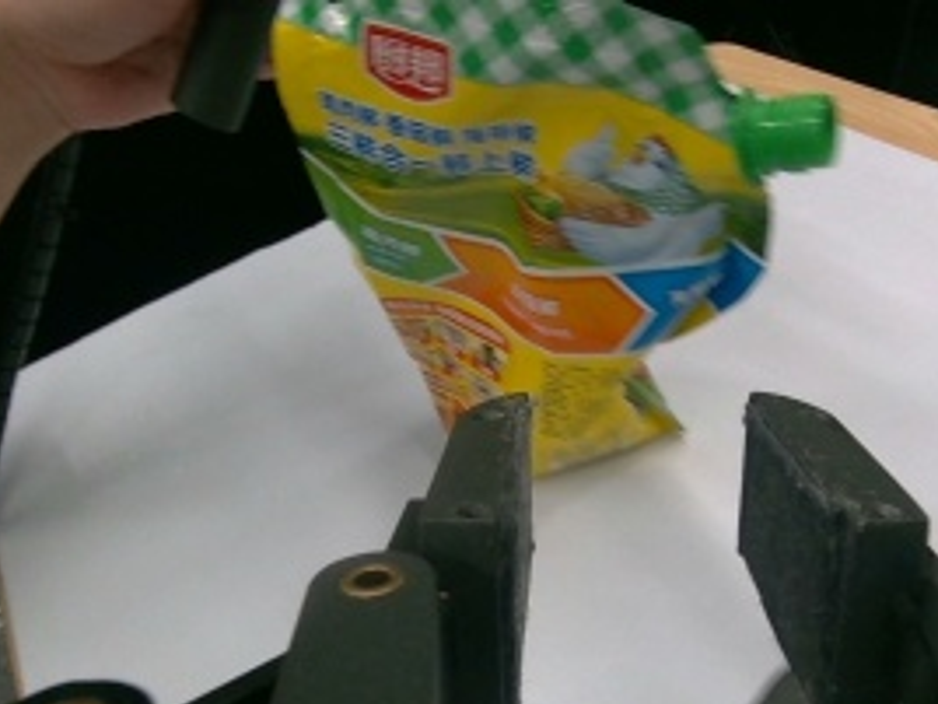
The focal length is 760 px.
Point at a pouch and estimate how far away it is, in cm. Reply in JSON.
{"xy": [540, 225], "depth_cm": 20.6}
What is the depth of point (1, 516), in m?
0.357
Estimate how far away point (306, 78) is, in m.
0.193
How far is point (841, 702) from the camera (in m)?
0.079
